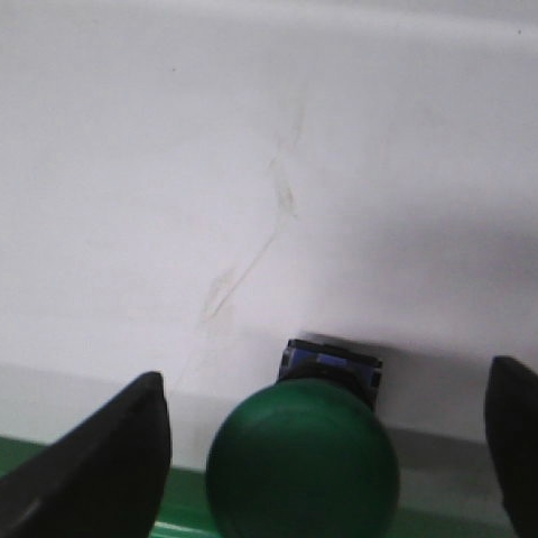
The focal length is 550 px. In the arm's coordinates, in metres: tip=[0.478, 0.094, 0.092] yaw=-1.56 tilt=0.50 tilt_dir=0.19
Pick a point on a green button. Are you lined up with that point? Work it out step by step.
Green button: at (304, 462)
Where the gripper would land: (332, 406)
Offset right in the picture: about -0.003 m
Offset up in the picture: about -0.007 m
Picture right, in the arm's axes = (cos(yaw), sin(yaw)) = (cos(-1.56), sin(-1.56)) = (0.011, -1.000)
Picture up, in the arm's axes = (-sin(yaw), cos(yaw)) = (1.000, 0.011)
Move = offset right * picture right + offset up * picture up = -0.003 * (0.011, -1.000) + (-0.007) * (1.000, 0.011) = (-0.007, 0.003) m
New position = tip + move = (0.478, 0.094) + (-0.007, 0.003) = (0.471, 0.097) m
Distance to move = sqrt((-0.007)^2 + 0.003^2) = 0.008 m
Lined up (within 0.02 m)? 0.008 < 0.02, so yes
